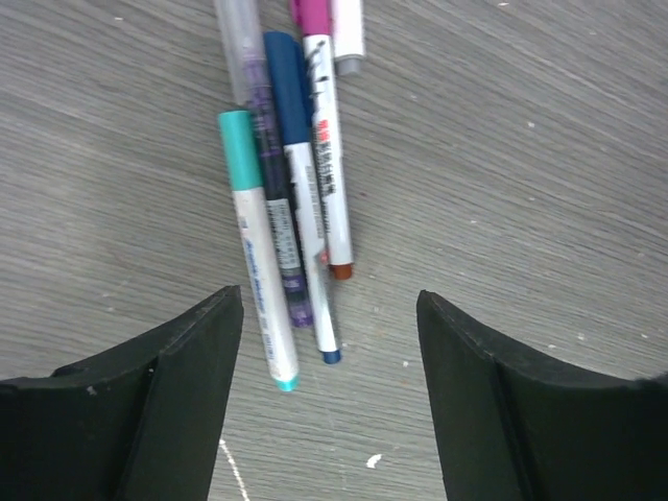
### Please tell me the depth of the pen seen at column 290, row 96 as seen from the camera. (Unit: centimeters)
15.8 cm

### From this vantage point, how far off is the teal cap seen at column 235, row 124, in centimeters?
15.6 cm

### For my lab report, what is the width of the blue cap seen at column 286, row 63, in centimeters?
1.4 cm

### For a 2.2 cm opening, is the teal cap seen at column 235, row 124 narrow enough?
yes

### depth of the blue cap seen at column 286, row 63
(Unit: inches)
6.1 in

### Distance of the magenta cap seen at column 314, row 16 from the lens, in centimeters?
15.5 cm

